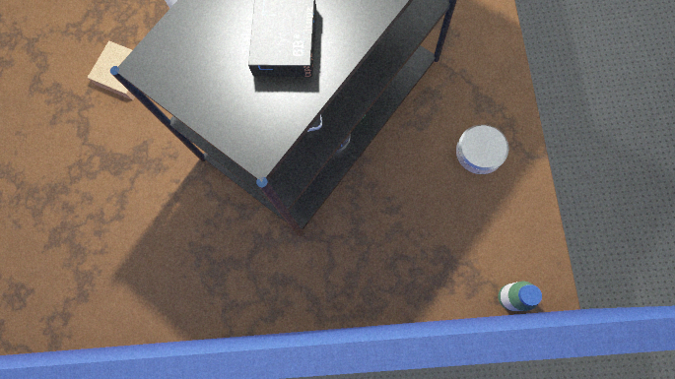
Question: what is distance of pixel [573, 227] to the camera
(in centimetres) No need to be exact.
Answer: 154

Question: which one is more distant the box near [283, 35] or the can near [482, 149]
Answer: can

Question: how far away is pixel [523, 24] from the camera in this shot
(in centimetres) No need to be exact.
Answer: 171

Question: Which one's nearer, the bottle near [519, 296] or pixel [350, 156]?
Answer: bottle near [519, 296]

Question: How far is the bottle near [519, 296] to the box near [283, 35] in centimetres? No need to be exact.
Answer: 52

